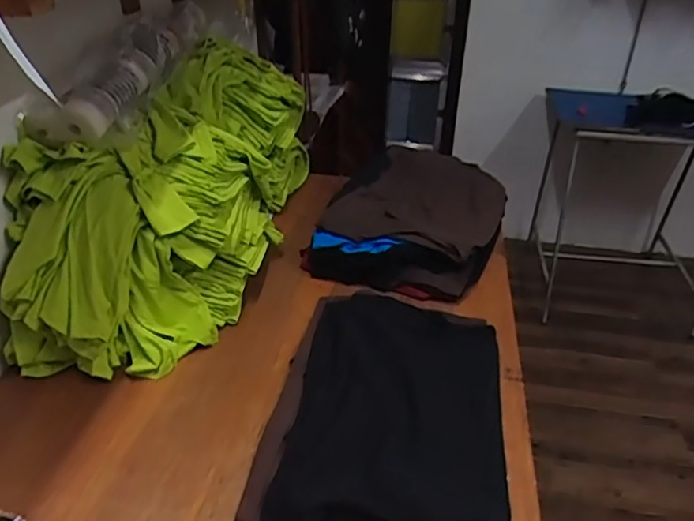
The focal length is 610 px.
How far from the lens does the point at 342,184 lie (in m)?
1.627

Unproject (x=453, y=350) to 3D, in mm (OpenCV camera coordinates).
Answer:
(200, 168, 1130)

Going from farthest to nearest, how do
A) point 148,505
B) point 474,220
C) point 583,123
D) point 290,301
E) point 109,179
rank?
point 583,123
point 474,220
point 290,301
point 109,179
point 148,505

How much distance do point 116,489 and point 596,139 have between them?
2251mm

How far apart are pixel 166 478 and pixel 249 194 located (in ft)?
1.989

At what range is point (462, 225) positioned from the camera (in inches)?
61.98

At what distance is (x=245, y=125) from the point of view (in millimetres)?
1372

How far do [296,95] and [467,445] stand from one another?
914 mm

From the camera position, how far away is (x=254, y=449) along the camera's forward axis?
0.933 meters

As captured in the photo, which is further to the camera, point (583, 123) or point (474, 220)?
point (583, 123)

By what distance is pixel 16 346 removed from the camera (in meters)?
1.022

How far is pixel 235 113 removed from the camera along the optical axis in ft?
4.463

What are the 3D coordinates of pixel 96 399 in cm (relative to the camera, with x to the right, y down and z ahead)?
(-41.8, 23.2, 101.2)

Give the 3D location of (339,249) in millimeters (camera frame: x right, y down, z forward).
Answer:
(-15, -22, 1287)

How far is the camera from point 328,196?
1588 millimetres

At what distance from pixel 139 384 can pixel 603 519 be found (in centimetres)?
146.6

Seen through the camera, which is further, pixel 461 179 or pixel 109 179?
pixel 461 179

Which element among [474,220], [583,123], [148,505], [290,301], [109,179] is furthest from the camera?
[583,123]

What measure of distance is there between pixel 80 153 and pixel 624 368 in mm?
2167

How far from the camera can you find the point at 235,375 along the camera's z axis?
1.066 m

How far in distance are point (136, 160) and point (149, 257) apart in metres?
0.171

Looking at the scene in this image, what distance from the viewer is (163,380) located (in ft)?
3.388

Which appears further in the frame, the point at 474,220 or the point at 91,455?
the point at 474,220
